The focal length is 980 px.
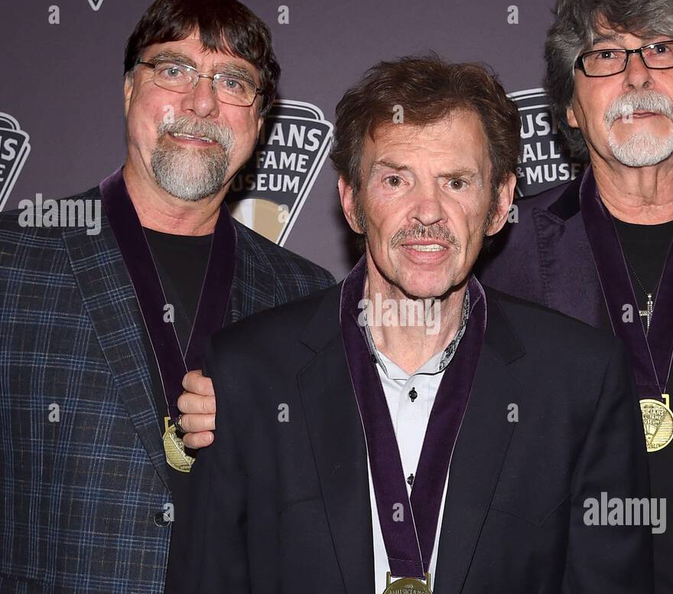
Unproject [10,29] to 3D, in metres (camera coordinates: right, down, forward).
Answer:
(-1.22, -1.00, 3.82)

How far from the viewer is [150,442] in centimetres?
260

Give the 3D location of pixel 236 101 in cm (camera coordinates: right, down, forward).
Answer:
(-29, -57, 293)

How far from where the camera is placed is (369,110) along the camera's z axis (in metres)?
2.38

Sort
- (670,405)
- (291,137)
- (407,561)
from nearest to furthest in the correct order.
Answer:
(407,561)
(670,405)
(291,137)

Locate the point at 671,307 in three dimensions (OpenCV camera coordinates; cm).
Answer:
(94, 3, 268)

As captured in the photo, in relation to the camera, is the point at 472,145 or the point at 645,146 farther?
the point at 645,146

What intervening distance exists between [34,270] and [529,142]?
1.87 meters

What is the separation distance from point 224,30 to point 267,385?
3.92ft

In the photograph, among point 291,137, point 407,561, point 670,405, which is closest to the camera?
point 407,561

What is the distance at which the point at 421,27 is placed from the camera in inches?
146

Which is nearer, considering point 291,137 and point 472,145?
point 472,145

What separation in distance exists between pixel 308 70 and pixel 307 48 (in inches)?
3.3

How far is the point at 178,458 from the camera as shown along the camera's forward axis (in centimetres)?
258

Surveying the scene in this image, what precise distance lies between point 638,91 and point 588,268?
52 cm

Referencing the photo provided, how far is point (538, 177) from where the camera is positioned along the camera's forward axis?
3670mm

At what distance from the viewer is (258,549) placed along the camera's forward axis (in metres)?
2.18

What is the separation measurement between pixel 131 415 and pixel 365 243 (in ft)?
2.52

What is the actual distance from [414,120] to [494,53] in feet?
5.03

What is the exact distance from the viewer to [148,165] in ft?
9.50

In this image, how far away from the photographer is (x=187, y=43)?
9.60ft

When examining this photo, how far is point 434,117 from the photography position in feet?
7.52

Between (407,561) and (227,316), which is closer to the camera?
(407,561)
